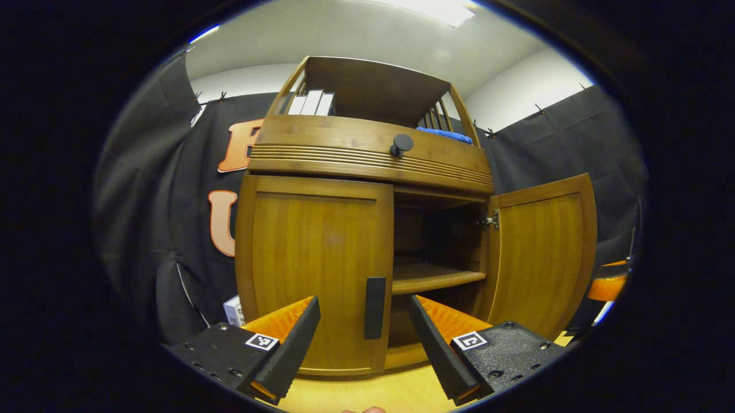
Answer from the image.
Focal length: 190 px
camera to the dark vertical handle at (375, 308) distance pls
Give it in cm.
25.7 centimetres
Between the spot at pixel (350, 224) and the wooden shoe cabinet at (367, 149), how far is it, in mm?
163 millimetres
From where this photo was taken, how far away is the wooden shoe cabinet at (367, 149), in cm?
33.1 centimetres
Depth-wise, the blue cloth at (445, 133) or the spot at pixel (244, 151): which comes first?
the blue cloth at (445, 133)
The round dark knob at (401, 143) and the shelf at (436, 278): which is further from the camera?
the shelf
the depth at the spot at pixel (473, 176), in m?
0.369 metres
